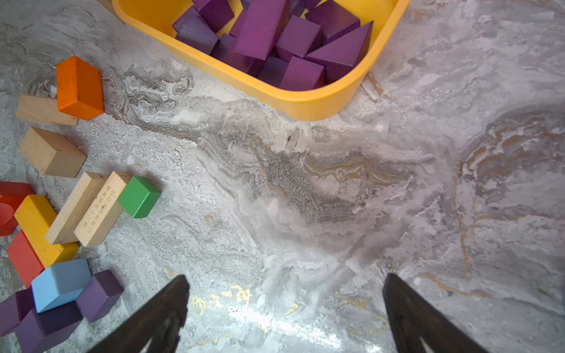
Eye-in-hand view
gripper has to go left to reach the light-blue block located at (60, 284)?
A) Yes
B) No

A) Yes

offset fingertips→the orange block located at (79, 88), gripper frame, all three axes
A) right: 23cm, down: 7cm, forward: 18cm
B) left: 23cm, up: 7cm, forward: 18cm
C) right: 23cm, up: 7cm, forward: 18cm
D) left: 23cm, down: 7cm, forward: 18cm

B) left: 23cm, up: 7cm, forward: 18cm

Project the fingertip-to-light-blue block located at (60, 284) vector onto the approach axis: how long is it?
A) 3cm
B) 6cm

B) 6cm

Hey, is the green cube within 26cm of your fingertips right now?
A) Yes
B) No

A) Yes

